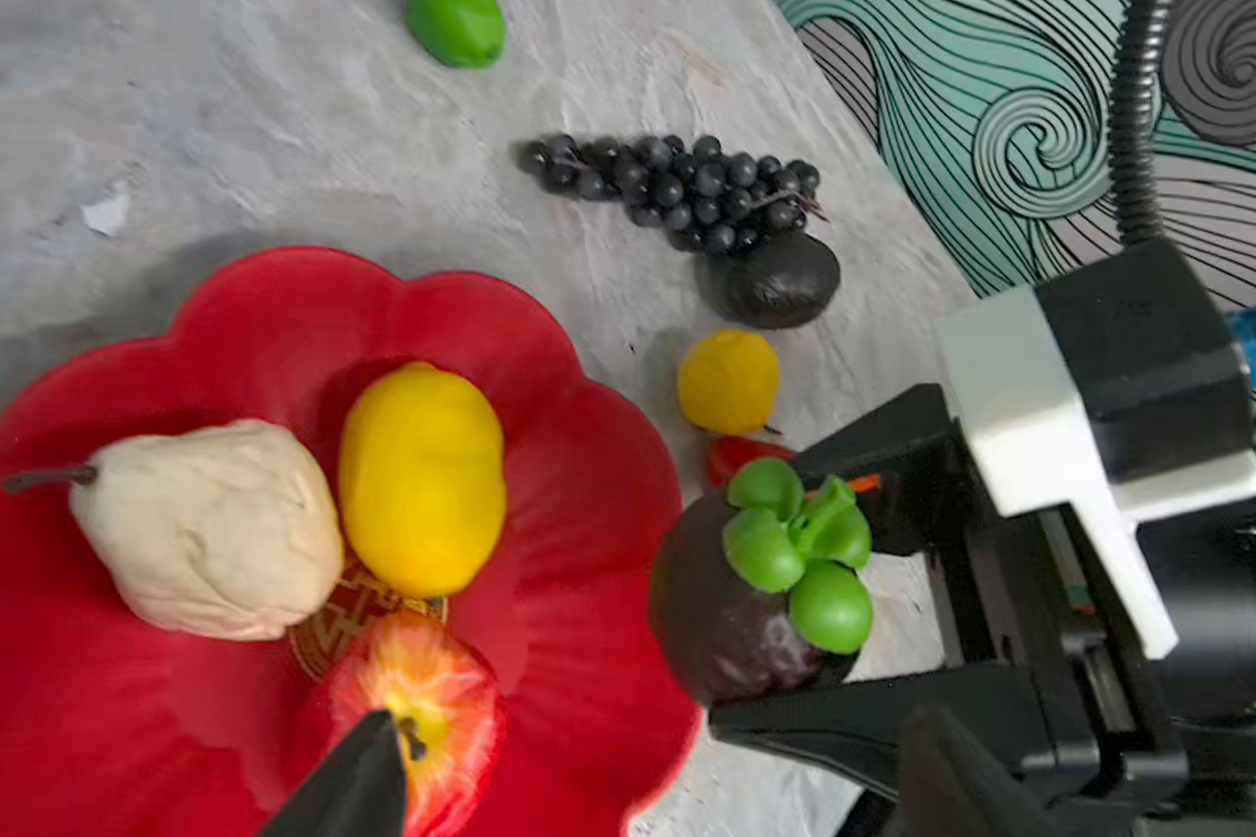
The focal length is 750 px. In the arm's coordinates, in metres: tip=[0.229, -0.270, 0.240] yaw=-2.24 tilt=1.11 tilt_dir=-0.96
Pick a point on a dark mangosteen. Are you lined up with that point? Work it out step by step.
Dark mangosteen: pixel (727, 616)
Spot straight below the gripper: (317, 797)
Gap right in the image ≈ 0.064 m
Gap up in the image ≈ 0.032 m
Image right, in the arm's axes = (cos(yaw), sin(yaw)) = (cos(-2.24), sin(-2.24)) = (-0.620, -0.784)
Image up, in the arm's axes = (-sin(yaw), cos(yaw)) = (0.784, -0.620)
Move = gap right · image right + gap up · image up = 0.064 · (-0.620, -0.784) + 0.032 · (0.784, -0.620) = (-0.015, -0.070) m
New position = tip + move = (0.229, -0.270) + (-0.015, -0.070) = (0.214, -0.340) m
Length of the move = √((-0.015)² + (-0.070)²) = 0.072 m
Lined up (within 0.02 m)? 0.072 ≥ 0.02, so no
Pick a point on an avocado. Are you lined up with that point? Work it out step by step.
Avocado: pixel (774, 279)
Spot straight below the gripper: (317, 797)
Gap right in the image ≈ 0.195 m
Gap up in the image ≈ 0.245 m
Image right, in the arm's axes = (cos(yaw), sin(yaw)) = (cos(-2.24), sin(-2.24)) = (-0.620, -0.784)
Image up, in the arm's axes = (-sin(yaw), cos(yaw)) = (0.784, -0.620)
Move = gap right · image right + gap up · image up = 0.195 · (-0.620, -0.784) + 0.245 · (0.784, -0.620) = (0.071, -0.305) m
New position = tip + move = (0.229, -0.270) + (0.071, -0.305) = (0.300, -0.575) m
Length of the move = √(0.071² + (-0.305)²) = 0.313 m
Lined up (within 0.02 m)? 0.313 ≥ 0.02, so no
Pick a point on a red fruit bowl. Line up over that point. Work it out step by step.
Red fruit bowl: pixel (67, 776)
Spot straight below the gripper: (317, 797)
Gap right in the image ≈ -0.074 m
Gap up in the image ≈ 0.004 m
Image right, in the arm's axes = (cos(yaw), sin(yaw)) = (cos(-2.24), sin(-2.24)) = (-0.620, -0.784)
Image up, in the arm's axes = (-sin(yaw), cos(yaw)) = (0.784, -0.620)
Move = gap right · image right + gap up · image up = -0.074 · (-0.620, -0.784) + 0.004 · (0.784, -0.620) = (0.049, 0.056) m
New position = tip + move = (0.229, -0.270) + (0.049, 0.056) = (0.278, -0.214) m
Length of the move = √(0.049² + 0.056²) = 0.074 m
Lined up before moving (within 0.02 m)? 0.074 ≥ 0.02, so no
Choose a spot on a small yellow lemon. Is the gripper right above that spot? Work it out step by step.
Small yellow lemon: pixel (727, 382)
Spot straight below the gripper: (317, 797)
Gap right in the image ≈ 0.158 m
Gap up in the image ≈ 0.174 m
Image right, in the arm's axes = (cos(yaw), sin(yaw)) = (cos(-2.24), sin(-2.24)) = (-0.620, -0.784)
Image up, in the arm's axes = (-sin(yaw), cos(yaw)) = (0.784, -0.620)
Move = gap right · image right + gap up · image up = 0.158 · (-0.620, -0.784) + 0.174 · (0.784, -0.620) = (0.038, -0.232) m
New position = tip + move = (0.229, -0.270) + (0.038, -0.232) = (0.267, -0.502) m
Length of the move = √(0.038² + (-0.232)²) = 0.235 m
Lined up (within 0.02 m)? 0.235 ≥ 0.02, so no
